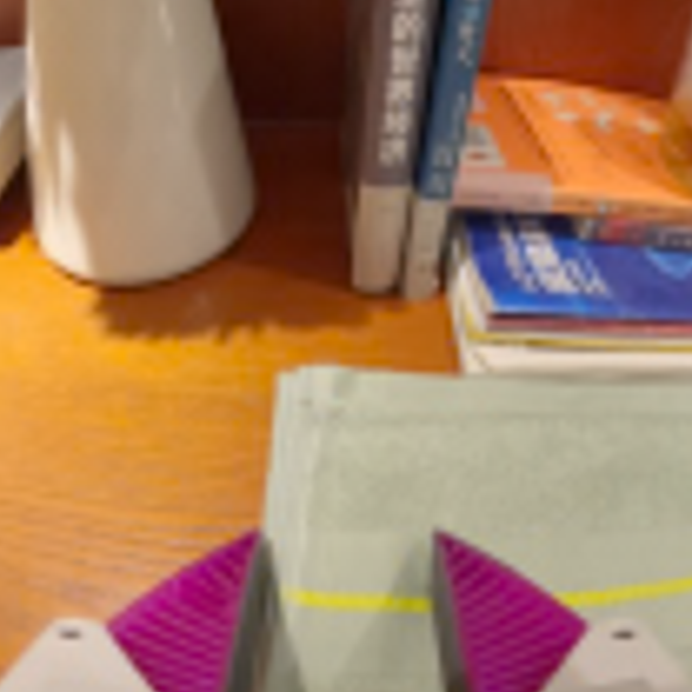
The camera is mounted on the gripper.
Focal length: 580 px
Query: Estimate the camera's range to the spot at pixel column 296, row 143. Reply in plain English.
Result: The distance between the camera and the spot at pixel column 296, row 143 comes out to 38.3 cm.
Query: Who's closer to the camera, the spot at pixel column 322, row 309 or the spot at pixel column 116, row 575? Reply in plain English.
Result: The spot at pixel column 322, row 309 and the spot at pixel column 116, row 575 differ in depth, and the closer of them is the spot at pixel column 116, row 575.
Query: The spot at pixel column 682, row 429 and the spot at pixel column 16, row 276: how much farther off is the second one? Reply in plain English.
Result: From the viewpoint, the spot at pixel column 16, row 276 is farther than the spot at pixel column 682, row 429 by approximately 5.4 cm.
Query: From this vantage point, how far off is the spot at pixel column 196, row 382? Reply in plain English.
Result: Measured from the camera, the spot at pixel column 196, row 382 is 25.2 cm away.
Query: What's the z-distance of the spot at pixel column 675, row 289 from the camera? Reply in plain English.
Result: The image puts the spot at pixel column 675, row 289 at a depth of 27.3 cm.
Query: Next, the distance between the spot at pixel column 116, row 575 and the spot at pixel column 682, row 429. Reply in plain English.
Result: Measured in 3D, the distance from the spot at pixel column 116, row 575 to the spot at pixel column 682, row 429 is 24.6 cm.
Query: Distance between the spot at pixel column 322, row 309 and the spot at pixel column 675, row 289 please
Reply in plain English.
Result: The spot at pixel column 322, row 309 and the spot at pixel column 675, row 289 are 18.7 cm apart.
